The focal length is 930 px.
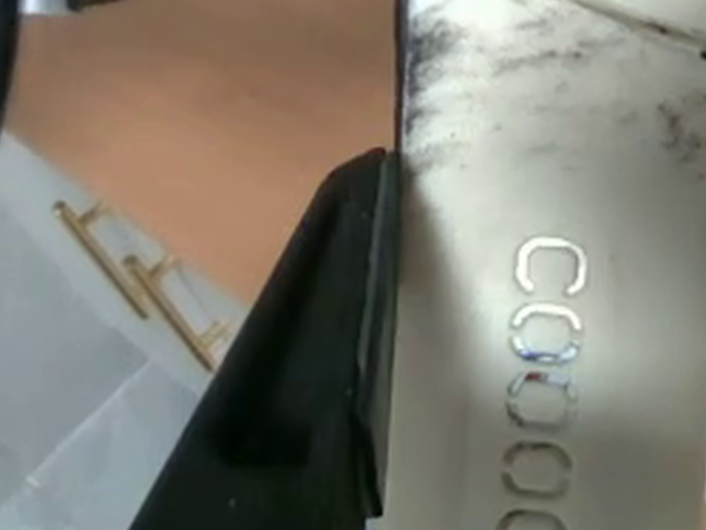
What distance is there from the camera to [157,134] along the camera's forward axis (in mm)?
621

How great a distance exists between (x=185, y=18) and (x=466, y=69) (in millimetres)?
595

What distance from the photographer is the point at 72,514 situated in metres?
1.372

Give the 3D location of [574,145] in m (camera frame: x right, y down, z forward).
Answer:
(0.033, -0.017, 0.133)

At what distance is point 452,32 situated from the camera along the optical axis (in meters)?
0.138

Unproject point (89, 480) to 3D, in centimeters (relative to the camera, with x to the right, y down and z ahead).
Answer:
(-36.7, 30.5, 139.9)

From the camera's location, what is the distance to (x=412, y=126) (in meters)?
0.139

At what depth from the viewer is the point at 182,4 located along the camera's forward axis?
0.707 meters

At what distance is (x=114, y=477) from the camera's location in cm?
138.9

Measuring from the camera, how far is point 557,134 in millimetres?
134

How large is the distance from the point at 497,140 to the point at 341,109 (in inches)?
18.54

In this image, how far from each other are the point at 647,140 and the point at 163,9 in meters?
0.630

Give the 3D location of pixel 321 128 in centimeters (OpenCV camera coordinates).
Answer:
(-1.8, -8.6, 59.1)

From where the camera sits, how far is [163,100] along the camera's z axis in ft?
2.109

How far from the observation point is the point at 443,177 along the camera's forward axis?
138mm
